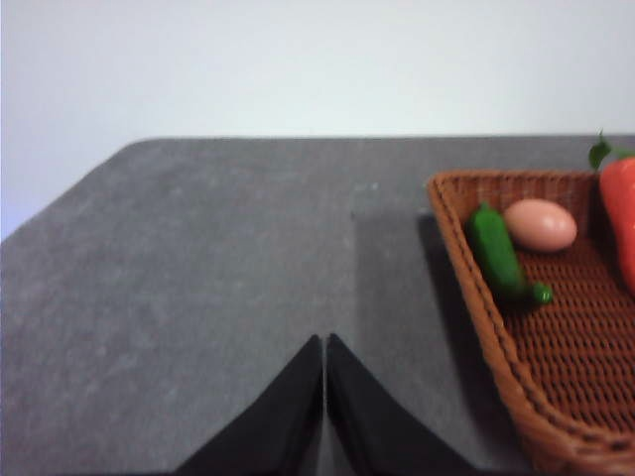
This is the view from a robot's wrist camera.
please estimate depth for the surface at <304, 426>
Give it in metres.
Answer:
0.090
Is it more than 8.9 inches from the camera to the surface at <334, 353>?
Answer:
No.
